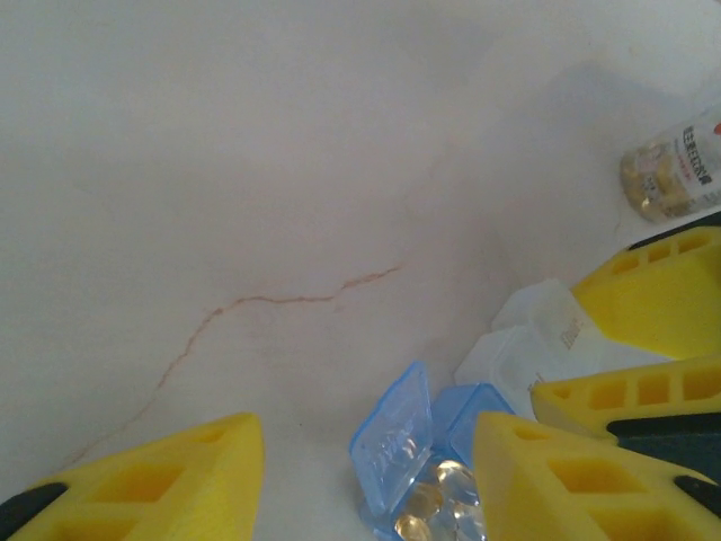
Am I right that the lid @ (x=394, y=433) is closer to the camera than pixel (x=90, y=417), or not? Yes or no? no
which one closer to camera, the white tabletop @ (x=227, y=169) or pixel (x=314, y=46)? The white tabletop @ (x=227, y=169) is nearer.
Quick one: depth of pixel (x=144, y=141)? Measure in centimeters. It's 13.4 centimeters away.
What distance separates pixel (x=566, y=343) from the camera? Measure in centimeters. Approximately 16.8 centimeters.
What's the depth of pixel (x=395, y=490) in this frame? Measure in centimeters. The depth is 12.7 centimeters.
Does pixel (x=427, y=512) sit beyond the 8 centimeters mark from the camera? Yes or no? yes
